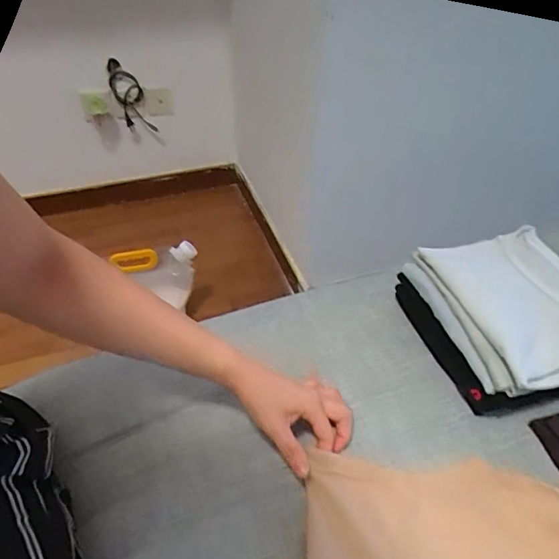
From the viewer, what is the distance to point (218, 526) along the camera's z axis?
0.448 metres

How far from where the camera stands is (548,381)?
19.07 inches

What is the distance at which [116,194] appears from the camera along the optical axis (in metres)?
1.586

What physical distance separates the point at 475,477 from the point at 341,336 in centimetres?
22.5

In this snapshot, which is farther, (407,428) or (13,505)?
(407,428)

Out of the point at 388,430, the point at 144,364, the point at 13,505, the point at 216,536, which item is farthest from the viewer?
the point at 144,364

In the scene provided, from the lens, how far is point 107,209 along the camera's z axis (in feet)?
5.207

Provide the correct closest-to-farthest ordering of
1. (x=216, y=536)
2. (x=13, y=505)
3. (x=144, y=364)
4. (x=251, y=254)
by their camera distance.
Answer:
(x=13, y=505), (x=216, y=536), (x=144, y=364), (x=251, y=254)

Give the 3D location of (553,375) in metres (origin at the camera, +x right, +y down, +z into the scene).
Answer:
(0.291, 0.102, 0.486)

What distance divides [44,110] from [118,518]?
134.7cm

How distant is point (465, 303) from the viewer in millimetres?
553

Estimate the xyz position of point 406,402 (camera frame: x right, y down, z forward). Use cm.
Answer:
(15.0, 14.5, 53.9)

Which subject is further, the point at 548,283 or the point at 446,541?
the point at 548,283

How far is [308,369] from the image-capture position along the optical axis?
57.3 centimetres

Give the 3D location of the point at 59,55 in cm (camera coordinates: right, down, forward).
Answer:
(-64.8, -66.2, 135.3)

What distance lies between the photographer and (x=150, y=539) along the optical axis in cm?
44.6

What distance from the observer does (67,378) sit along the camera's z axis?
0.563 metres

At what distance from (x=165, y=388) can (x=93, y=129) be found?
1182 millimetres

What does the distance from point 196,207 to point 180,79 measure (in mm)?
437

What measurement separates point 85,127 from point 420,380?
53.30 inches

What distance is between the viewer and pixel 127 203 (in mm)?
1618

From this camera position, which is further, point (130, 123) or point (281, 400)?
point (130, 123)

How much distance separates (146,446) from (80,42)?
4.182 feet
